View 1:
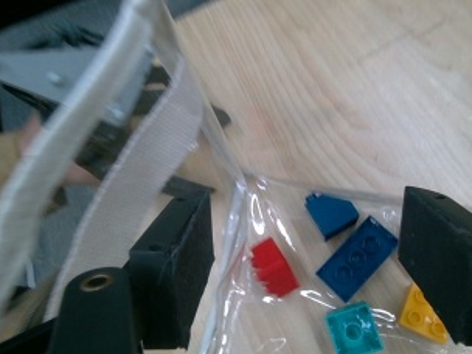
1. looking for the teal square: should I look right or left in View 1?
right
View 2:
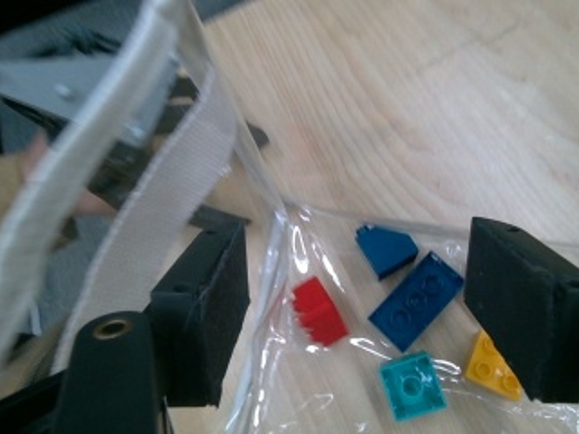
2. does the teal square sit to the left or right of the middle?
right
